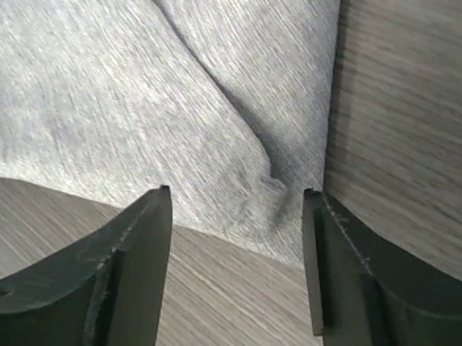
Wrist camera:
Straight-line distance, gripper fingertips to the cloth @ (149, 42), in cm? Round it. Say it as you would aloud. eight centimetres
